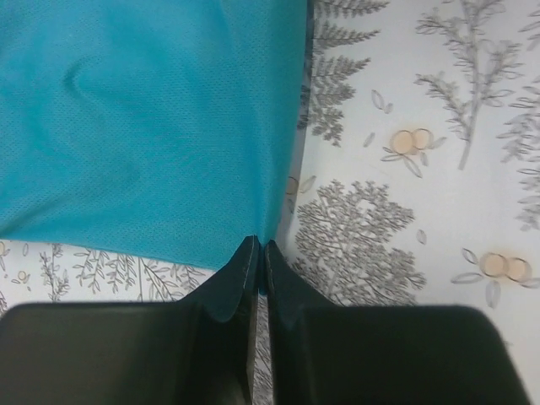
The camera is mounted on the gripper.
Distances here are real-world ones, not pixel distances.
The segment joining point (x=245, y=234) and point (x=364, y=258) has a length of 2 inches.
The distance from the camera to point (x=188, y=54) comes out to 6 inches.
The range from the camera to point (x=117, y=142) is 7 inches.
In this image, the depth of point (x=450, y=133) is roughly 5 inches.
The distance from the camera to point (x=245, y=234) is 6 inches.
The estimated depth of point (x=364, y=258) from the camera is 6 inches.
Relative to the camera, point (x=364, y=199) sits at a depth of 6 inches.
